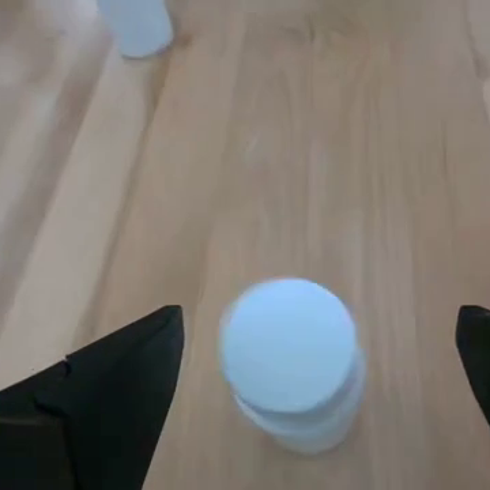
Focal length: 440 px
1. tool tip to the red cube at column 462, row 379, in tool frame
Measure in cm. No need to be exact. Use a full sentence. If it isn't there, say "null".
null
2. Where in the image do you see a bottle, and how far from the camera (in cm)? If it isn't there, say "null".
column 290, row 357, 11 cm
